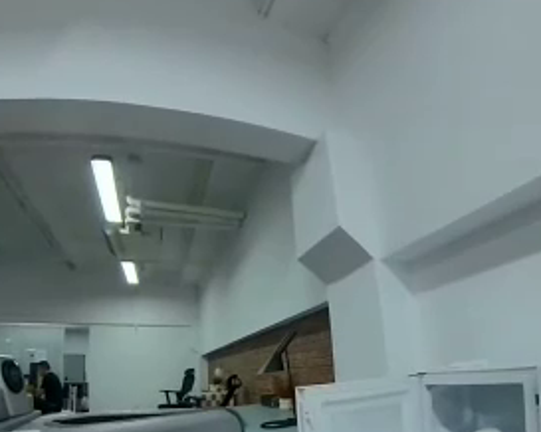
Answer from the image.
I'm trying to figure out how much farther back pixel (34, 207) is than pixel (290, 431). Any idea? Answer in a sentence.
Relative to the camera, pixel (34, 207) is deeper than pixel (290, 431) by 2.73 m.
Farther one, pixel (280, 339) or pixel (157, 86)? Answer in a sentence.
Measured from the camera, the farther of pixel (280, 339) and pixel (157, 86) is pixel (280, 339).
I want to know how far pixel (290, 431) is from pixel (34, 207). Answer in a sentence.
Pixel (290, 431) and pixel (34, 207) are 4.68 m apart.
Guess how far pixel (129, 88) is from the lens. Answer in a sentence.
The camera's distance to pixel (129, 88) comes out to 1.32 m.
Give the depth of pixel (218, 207) relative to the camera. Answer in a sentence.
Pixel (218, 207) appears at a camera distance of 3.99 m.
What's the camera depth reading for pixel (429, 76)? Answer in a sentence.
The z-distance from the camera to pixel (429, 76) is 1.13 m.
Find the real distance, not the image one, between pixel (280, 339) and pixel (218, 207). Answer in a sentence.
The actual distance between pixel (280, 339) and pixel (218, 207) is close to 2.05 m.
